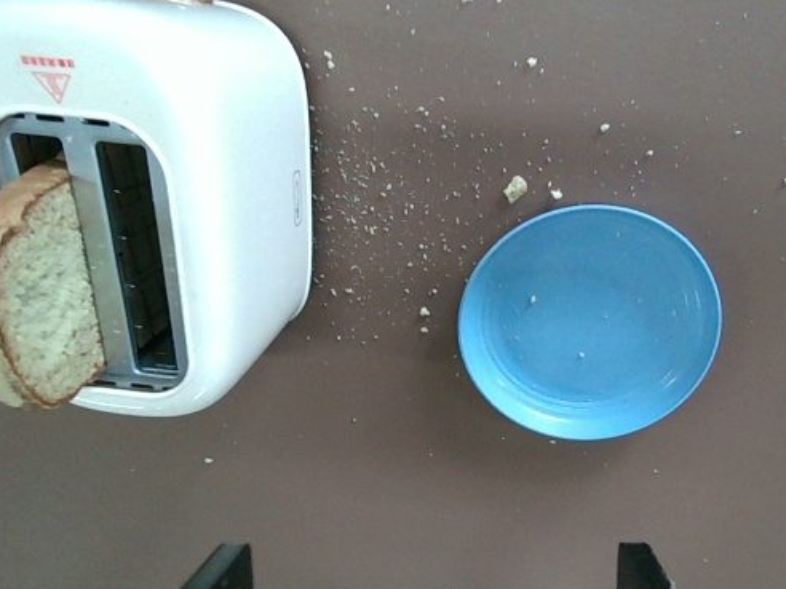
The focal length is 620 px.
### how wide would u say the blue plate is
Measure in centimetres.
I'd say 19.5 cm.

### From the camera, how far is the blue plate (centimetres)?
48.5 cm from the camera.

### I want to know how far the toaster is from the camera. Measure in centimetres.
I'd say 30.2 cm.

